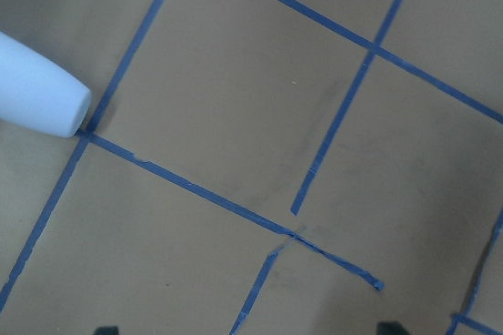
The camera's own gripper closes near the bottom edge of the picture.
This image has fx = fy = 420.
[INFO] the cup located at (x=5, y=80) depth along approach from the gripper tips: 233 mm
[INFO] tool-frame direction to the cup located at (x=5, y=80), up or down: up
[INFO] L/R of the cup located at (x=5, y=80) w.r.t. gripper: left
